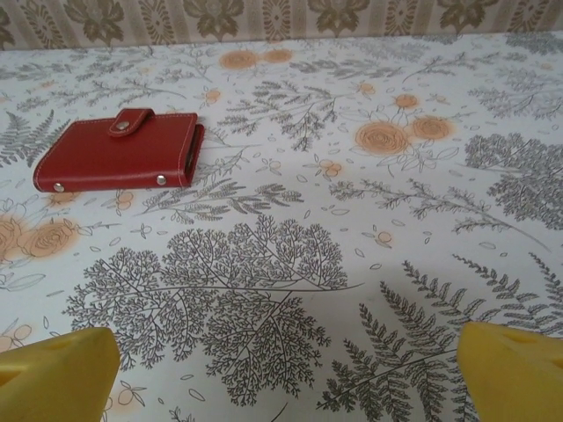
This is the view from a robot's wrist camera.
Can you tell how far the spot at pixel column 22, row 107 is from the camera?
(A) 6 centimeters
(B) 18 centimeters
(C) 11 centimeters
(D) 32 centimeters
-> D
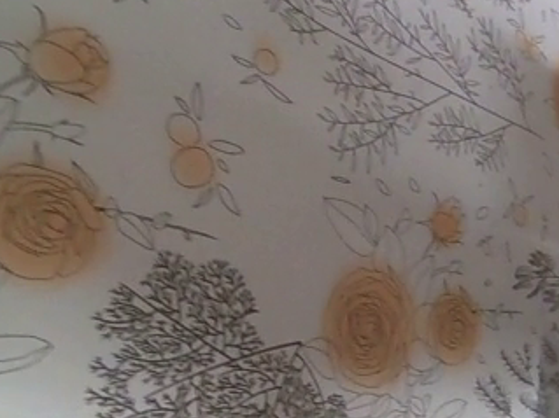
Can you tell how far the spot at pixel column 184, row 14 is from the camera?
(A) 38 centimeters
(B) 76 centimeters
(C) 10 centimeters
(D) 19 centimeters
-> D
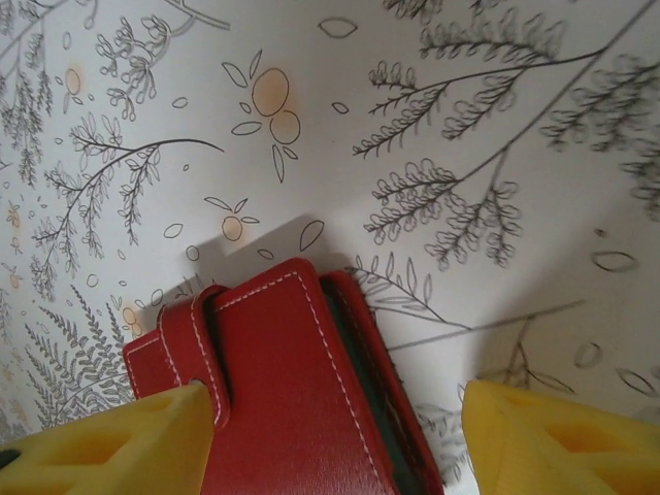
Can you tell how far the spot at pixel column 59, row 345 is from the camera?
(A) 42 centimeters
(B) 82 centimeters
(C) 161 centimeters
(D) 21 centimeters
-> D
